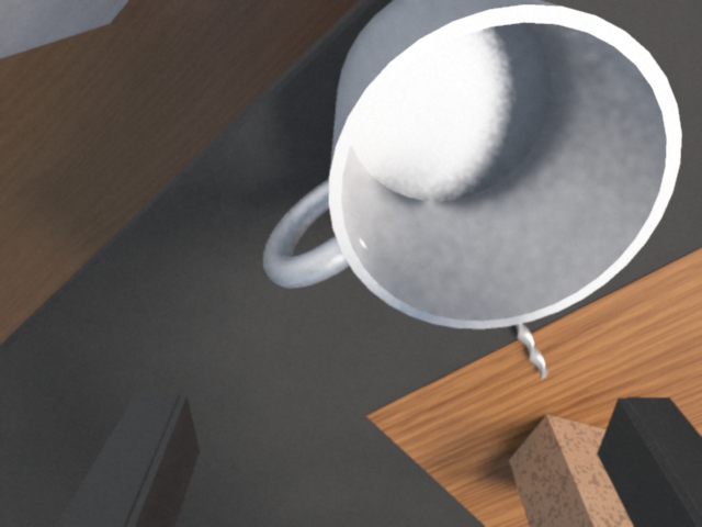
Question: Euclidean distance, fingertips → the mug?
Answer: roughly 13.2 cm

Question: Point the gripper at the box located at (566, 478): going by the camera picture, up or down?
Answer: Down from the camera's view.

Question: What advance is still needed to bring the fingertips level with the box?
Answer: 9.4 cm forward.

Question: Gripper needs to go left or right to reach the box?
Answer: Right, I think.

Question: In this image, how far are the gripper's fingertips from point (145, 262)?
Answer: 17.2 cm, roughly.

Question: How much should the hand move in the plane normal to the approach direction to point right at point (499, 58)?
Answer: 4.3 cm right and 5.6 cm up.

